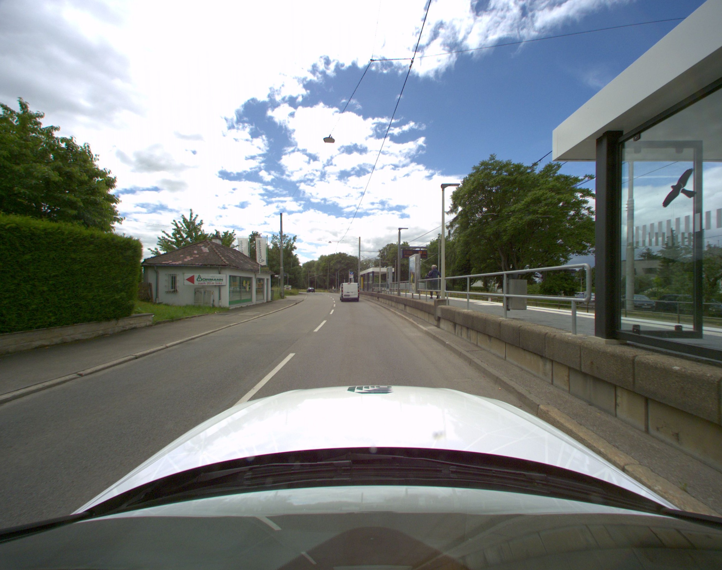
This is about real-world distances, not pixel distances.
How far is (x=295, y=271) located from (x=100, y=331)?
1883 inches

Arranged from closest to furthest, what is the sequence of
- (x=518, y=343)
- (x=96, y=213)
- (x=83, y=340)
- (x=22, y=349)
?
(x=518, y=343), (x=22, y=349), (x=83, y=340), (x=96, y=213)

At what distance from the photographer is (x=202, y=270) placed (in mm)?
16009

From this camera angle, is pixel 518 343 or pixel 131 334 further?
pixel 131 334

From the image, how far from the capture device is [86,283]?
726cm

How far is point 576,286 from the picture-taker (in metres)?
24.1

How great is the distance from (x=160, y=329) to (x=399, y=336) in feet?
27.0

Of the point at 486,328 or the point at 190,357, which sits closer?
the point at 486,328

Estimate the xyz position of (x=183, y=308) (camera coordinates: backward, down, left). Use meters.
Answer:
(-14.23, 1.31, 9.61)

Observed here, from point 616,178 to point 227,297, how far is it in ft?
57.5

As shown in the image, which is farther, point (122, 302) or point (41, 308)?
point (122, 302)

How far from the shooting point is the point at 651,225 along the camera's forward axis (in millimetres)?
2584

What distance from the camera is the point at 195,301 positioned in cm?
1555

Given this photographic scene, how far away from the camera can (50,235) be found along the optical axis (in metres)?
6.38

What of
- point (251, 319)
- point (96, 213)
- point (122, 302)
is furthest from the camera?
point (251, 319)

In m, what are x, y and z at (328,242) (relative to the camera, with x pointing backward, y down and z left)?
(-43.15, -6.46, 6.02)

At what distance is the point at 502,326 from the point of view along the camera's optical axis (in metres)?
4.79

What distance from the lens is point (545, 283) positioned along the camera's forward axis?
1016 inches

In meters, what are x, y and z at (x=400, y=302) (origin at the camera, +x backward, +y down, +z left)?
(-15.64, 1.08, -2.00)

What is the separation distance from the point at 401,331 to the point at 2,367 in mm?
8987

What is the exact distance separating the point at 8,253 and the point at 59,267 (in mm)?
980

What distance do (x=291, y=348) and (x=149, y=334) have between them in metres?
5.26

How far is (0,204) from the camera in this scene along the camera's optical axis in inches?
377
